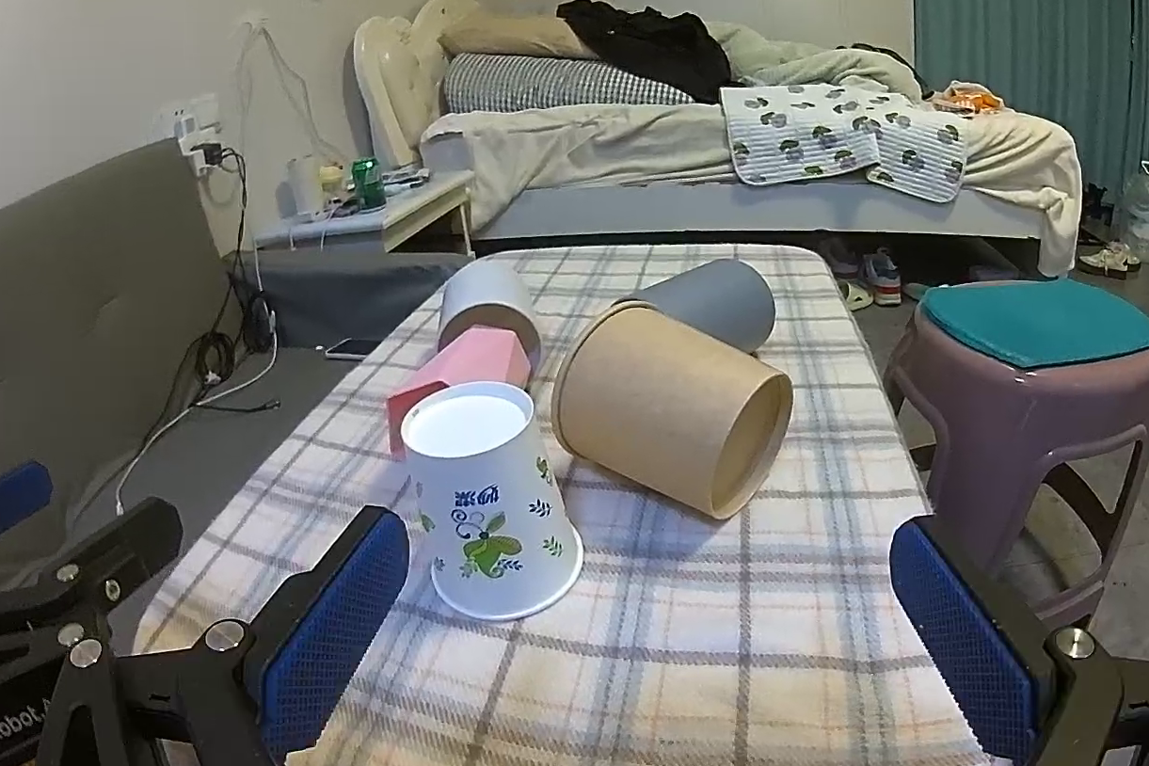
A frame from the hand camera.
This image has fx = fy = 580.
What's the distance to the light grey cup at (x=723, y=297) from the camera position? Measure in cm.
36.6 centimetres
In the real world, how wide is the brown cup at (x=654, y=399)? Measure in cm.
7.5 centimetres
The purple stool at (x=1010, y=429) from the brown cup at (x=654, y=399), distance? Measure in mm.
398 millimetres
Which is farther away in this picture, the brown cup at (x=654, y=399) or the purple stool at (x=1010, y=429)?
the purple stool
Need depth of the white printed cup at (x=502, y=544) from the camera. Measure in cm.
20.9 centimetres
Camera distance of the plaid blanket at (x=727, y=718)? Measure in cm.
17.5 centimetres
